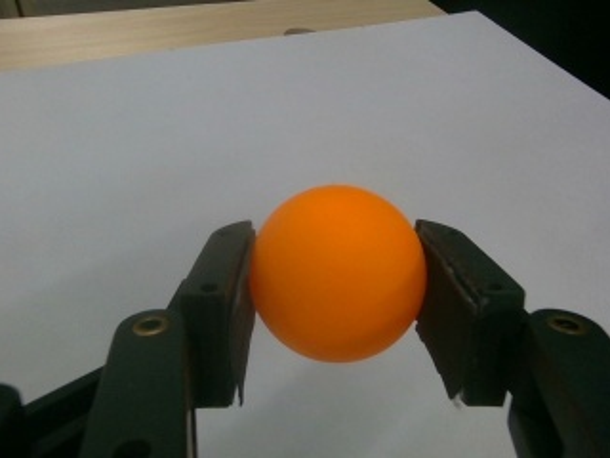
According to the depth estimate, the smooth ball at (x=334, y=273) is 0.07 m from the camera.
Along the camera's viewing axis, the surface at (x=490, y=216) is 0.28 m out.
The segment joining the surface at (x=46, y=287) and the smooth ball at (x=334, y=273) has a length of 0.16 m.
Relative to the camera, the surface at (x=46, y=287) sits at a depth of 0.18 m.
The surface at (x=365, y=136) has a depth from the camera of 0.30 m.
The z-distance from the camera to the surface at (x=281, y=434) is 0.16 m.
